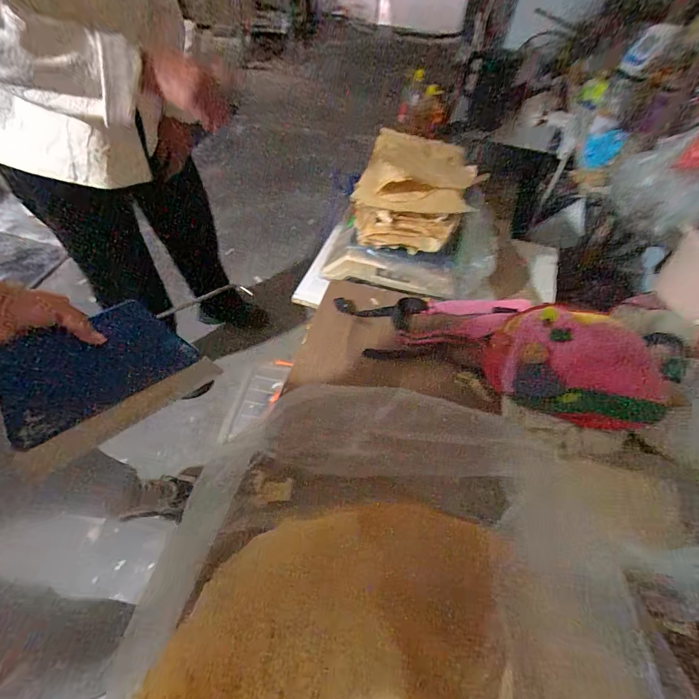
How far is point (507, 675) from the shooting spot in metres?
0.441

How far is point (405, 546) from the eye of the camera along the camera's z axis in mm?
544

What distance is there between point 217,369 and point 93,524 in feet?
1.631

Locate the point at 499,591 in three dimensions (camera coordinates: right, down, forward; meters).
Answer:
(0.192, 0.310, 0.493)

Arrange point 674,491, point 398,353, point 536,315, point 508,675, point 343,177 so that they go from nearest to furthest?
point 508,675, point 674,491, point 536,315, point 398,353, point 343,177

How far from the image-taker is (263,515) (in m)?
0.568

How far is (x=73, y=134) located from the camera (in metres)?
0.601

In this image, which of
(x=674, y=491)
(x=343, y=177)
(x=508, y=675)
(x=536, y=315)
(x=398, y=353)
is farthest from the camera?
(x=343, y=177)

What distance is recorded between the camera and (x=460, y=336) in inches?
29.46

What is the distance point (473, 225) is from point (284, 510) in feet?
2.032

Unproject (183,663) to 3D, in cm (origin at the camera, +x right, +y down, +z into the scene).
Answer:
(-19.3, 36.5, 44.7)

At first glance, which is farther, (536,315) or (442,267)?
(442,267)

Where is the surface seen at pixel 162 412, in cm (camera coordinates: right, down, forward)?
(-55.0, 18.6, 113.3)

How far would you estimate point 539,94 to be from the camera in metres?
1.575

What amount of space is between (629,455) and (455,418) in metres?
0.260

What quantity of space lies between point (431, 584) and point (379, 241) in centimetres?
62.1

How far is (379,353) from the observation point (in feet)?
2.525

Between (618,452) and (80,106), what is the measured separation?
918mm

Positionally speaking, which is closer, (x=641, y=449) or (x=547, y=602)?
(x=547, y=602)

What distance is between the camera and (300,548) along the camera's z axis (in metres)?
0.548

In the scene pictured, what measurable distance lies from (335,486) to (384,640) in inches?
7.86

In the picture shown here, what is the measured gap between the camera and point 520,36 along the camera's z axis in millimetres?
1391

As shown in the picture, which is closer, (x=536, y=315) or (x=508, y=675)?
(x=508, y=675)
